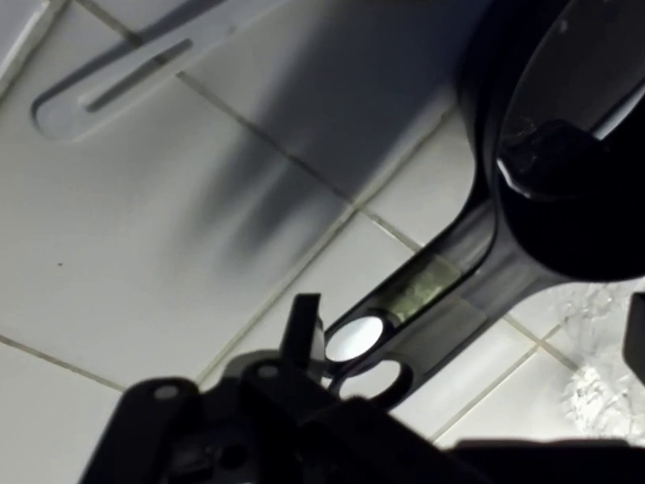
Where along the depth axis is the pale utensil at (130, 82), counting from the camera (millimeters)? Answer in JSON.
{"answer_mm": 168}
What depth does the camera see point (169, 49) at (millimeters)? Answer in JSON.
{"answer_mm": 164}
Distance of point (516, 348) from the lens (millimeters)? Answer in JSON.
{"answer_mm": 247}
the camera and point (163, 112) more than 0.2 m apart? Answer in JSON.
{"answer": false}
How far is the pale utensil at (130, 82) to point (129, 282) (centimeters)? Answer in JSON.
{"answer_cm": 6.8}
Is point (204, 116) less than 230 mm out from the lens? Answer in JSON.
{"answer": true}
